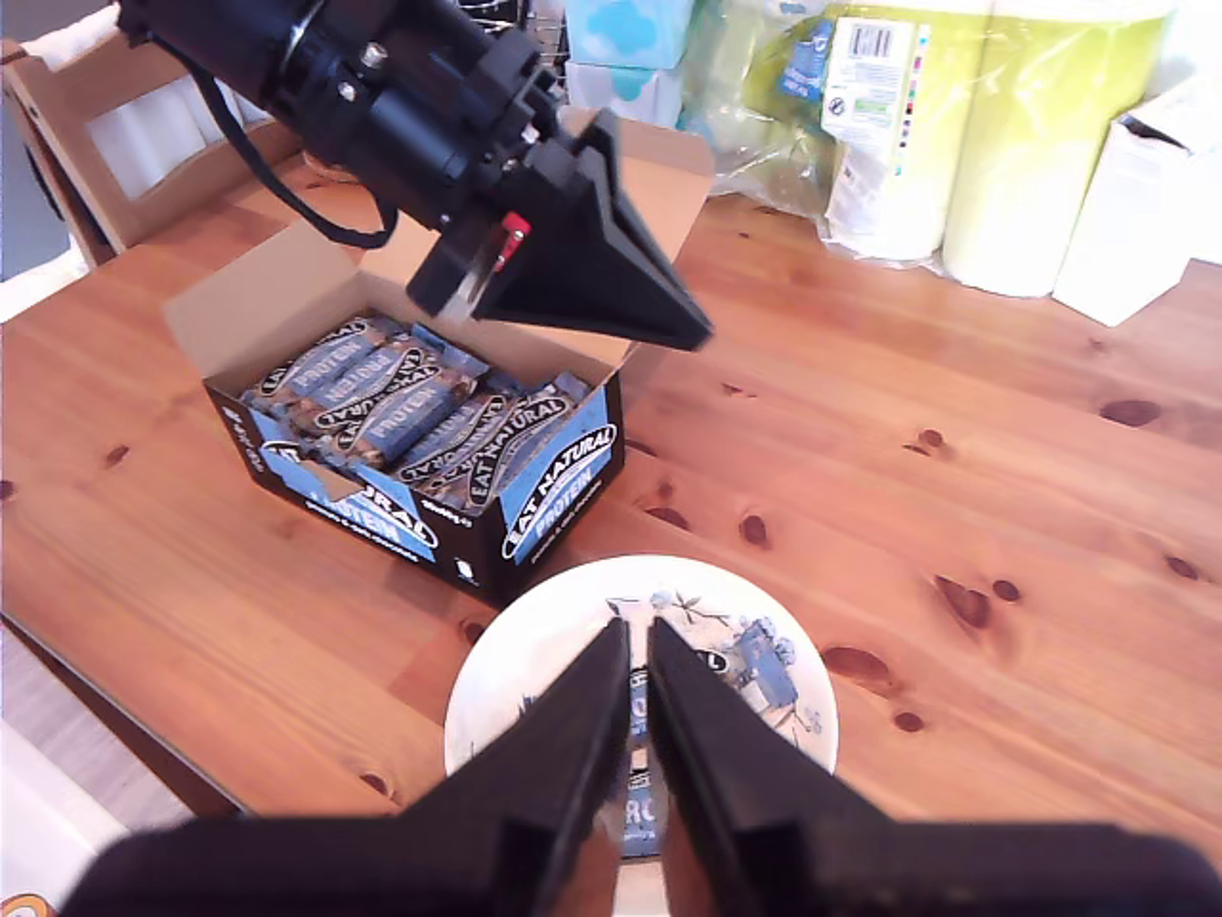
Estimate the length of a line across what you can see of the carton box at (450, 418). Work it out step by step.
Actual size ~ 29.4 cm
Edge pixels: (204, 281), (595, 498)
Apparent size = sqrt((595 - 204)**2 + (498 - 281)**2) = 447 px
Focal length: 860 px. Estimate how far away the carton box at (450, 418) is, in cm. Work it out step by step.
Depth = focal length * actual size / apparent size = 860 * 29.4 / 447 = 56.6 cm
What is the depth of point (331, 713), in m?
0.485
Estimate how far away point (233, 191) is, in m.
0.929
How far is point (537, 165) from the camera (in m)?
0.251
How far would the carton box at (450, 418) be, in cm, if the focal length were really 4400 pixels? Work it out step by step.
Depth = focal length * actual size / apparent size = 4400 * 29.4 / 447 = 289.4 cm
